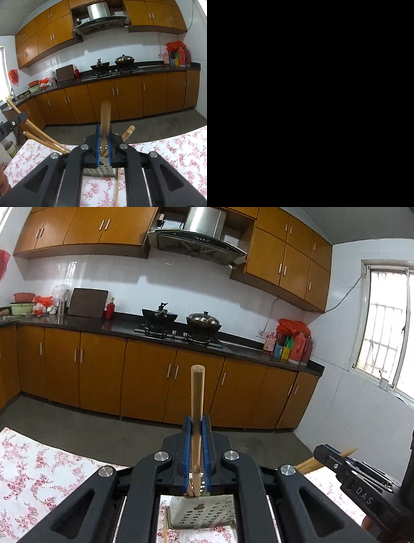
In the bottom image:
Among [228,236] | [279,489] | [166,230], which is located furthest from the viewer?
[228,236]

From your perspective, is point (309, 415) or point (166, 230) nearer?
point (166, 230)

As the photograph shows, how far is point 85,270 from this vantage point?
1360 millimetres

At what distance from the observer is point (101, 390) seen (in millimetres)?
1285

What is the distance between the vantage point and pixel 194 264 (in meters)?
1.63

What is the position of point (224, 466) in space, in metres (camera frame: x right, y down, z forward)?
(0.008, 0.041, 0.074)

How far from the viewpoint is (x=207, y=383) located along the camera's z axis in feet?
4.84

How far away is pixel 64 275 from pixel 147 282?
1022 millimetres

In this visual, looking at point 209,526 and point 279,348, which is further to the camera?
point 279,348

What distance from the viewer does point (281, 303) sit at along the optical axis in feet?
6.50

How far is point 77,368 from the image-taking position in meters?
1.17

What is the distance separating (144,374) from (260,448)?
125.9 centimetres

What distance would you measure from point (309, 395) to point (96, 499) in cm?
215.5

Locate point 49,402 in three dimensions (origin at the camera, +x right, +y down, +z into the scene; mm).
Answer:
(-1499, 268, 1227)

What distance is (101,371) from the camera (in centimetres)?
123.5

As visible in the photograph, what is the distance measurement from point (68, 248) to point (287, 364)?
8.181 feet

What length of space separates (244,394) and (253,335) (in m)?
0.80

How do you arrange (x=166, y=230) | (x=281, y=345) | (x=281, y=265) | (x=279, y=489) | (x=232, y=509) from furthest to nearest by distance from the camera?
1. (x=281, y=345)
2. (x=281, y=265)
3. (x=166, y=230)
4. (x=232, y=509)
5. (x=279, y=489)

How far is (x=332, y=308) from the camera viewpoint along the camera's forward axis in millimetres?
1627

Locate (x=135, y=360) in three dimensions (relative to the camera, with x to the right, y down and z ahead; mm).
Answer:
(-529, -109, 1274)

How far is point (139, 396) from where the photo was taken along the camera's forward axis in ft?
4.55

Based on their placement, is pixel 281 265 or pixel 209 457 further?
pixel 281 265

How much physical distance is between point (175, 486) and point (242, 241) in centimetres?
208.0
